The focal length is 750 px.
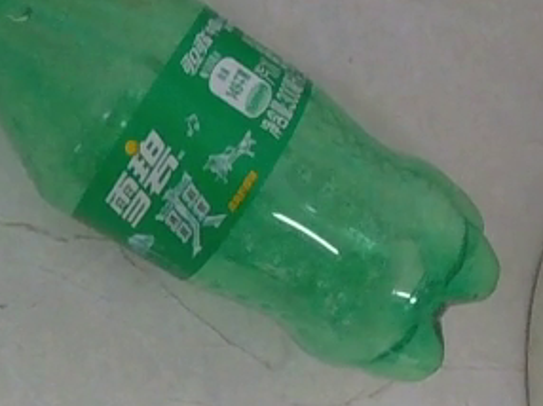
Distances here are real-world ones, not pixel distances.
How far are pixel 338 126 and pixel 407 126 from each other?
72mm

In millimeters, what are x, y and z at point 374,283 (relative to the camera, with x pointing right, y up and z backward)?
(26, -20, -182)

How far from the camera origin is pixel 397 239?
0.598 ft

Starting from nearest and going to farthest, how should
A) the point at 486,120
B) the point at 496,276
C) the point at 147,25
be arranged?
the point at 147,25
the point at 496,276
the point at 486,120

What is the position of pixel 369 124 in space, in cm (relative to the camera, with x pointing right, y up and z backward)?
(3.2, 2.5, -24.4)

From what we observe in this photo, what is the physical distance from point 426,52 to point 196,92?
11.8 cm

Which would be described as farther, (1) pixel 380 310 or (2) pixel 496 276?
(2) pixel 496 276

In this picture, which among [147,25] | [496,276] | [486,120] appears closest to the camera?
[147,25]

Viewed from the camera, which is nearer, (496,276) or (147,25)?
(147,25)

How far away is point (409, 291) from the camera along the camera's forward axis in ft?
0.60

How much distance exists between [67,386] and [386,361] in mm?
86

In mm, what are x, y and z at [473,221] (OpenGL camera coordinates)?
(56, -5, -203)

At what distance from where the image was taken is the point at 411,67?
25.3 cm

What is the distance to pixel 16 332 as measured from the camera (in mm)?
202

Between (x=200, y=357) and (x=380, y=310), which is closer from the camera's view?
(x=380, y=310)

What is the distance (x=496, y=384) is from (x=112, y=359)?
12.8 centimetres

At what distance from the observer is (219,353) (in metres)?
0.22

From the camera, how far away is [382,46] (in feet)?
0.82

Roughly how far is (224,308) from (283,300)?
4.0cm

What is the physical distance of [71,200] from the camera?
0.17 meters

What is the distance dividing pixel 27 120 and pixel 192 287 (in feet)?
0.23

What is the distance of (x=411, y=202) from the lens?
0.19 metres

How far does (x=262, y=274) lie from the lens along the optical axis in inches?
7.00
